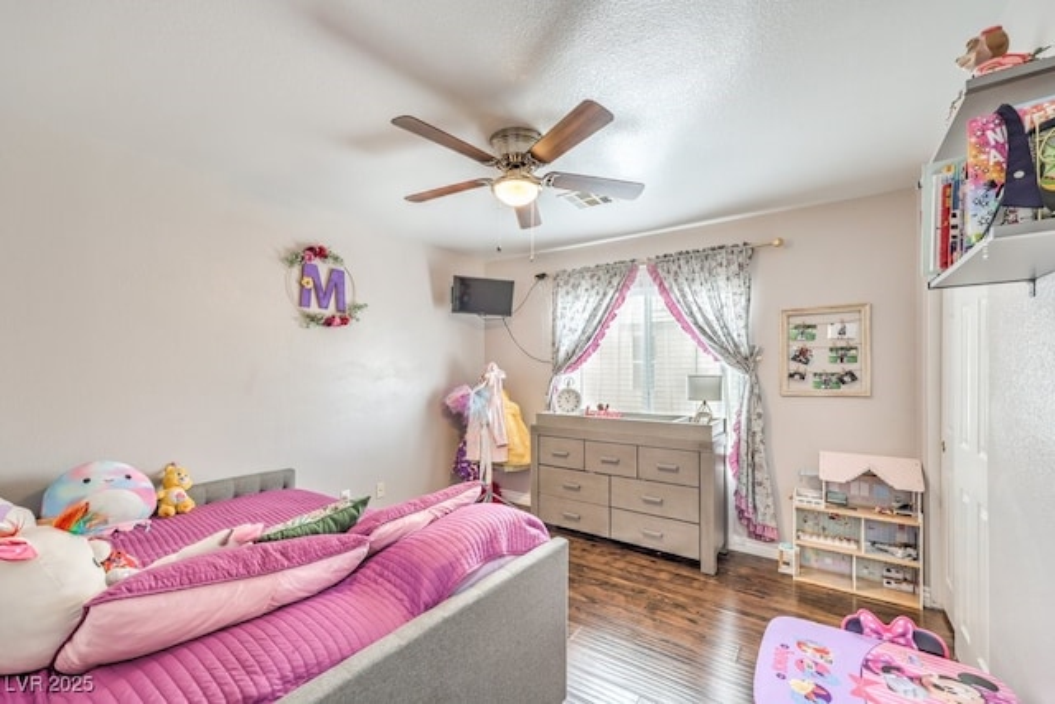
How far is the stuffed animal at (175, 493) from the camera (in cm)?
251.2
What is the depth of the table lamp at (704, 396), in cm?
336.9
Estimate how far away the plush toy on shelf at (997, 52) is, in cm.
109.3
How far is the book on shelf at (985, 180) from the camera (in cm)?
97.1
